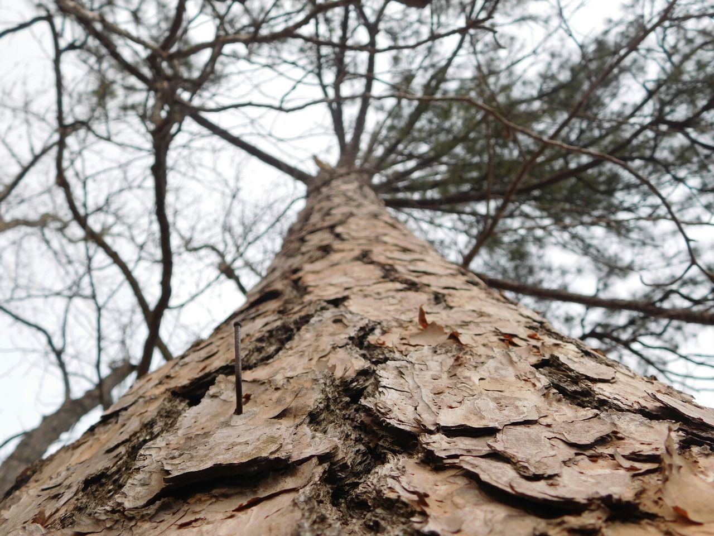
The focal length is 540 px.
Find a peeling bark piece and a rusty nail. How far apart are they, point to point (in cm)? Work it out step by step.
Peeling bark piece: at (224, 442), depth ≈ 22.6 cm
Rusty nail: at (239, 369), depth ≈ 24.3 cm
Gap in the image plane ≈ 2.7 cm
Depth gap = 24.3 − 22.6 = 1.7 cm
Total distance = √(gap in the image plane² + depth gap²) = √(2.7² + 1.7²) = 3.2 cm
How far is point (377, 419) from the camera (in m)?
0.225
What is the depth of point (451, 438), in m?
0.206
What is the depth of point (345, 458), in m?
0.211
